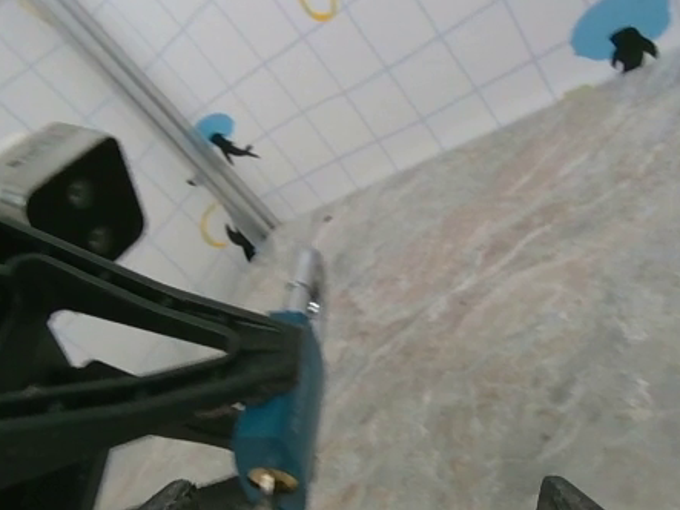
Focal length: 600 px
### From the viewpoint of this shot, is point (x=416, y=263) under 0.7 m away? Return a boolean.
True

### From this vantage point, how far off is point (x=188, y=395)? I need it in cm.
Point (x=188, y=395) sits about 11.7 cm away.

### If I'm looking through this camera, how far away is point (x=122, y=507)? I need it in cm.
Its depth is about 56.8 cm.

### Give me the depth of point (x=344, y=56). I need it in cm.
About 70.9 cm.

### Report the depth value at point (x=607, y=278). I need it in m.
It's 0.364 m away.

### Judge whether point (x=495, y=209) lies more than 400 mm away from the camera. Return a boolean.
True

